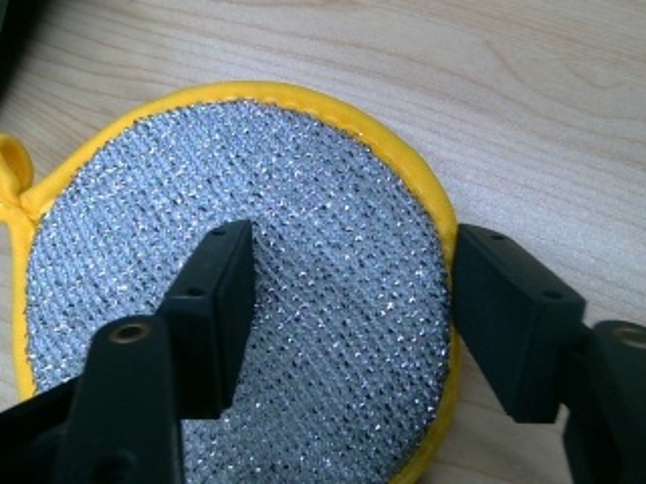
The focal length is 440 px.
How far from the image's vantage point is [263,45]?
14.7 cm

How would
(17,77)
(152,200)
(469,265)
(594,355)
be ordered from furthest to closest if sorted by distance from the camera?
1. (17,77)
2. (152,200)
3. (469,265)
4. (594,355)

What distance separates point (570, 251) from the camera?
0.122 metres

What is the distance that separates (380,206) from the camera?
4.01 inches

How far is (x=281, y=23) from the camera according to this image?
147 millimetres

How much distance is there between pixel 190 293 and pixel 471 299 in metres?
0.053

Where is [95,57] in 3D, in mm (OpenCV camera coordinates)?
(-81, -66, 155)

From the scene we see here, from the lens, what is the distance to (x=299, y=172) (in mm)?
111

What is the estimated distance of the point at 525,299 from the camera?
0.230 feet

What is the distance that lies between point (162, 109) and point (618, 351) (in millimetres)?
117

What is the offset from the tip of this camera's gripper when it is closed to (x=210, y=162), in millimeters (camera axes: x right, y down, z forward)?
(-36, -27, 1)

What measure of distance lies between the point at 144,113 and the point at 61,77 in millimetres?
59

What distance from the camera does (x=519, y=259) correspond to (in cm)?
8.1

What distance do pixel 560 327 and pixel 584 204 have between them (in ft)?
0.231

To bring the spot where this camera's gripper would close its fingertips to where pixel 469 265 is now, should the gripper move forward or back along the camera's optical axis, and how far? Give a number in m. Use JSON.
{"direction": "back", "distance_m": 0.024}

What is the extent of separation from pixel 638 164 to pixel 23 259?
0.171 metres

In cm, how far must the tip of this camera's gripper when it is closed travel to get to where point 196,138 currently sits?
5.3

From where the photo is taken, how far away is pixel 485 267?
8.2 centimetres

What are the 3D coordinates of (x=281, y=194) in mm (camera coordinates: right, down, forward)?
(-10, -12, 110)

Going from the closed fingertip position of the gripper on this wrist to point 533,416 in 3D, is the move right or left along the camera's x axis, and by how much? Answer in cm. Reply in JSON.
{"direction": "right", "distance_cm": 2.8}

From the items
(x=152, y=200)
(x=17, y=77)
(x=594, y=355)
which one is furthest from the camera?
(x=17, y=77)

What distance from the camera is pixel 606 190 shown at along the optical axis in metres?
0.124

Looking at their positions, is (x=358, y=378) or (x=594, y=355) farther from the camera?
(x=358, y=378)

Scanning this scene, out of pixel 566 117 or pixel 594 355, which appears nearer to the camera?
pixel 594 355

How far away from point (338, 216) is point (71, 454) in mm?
75

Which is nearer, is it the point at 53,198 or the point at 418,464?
the point at 418,464

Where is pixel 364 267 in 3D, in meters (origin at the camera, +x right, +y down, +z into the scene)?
(0.010, 0.006, 0.105)
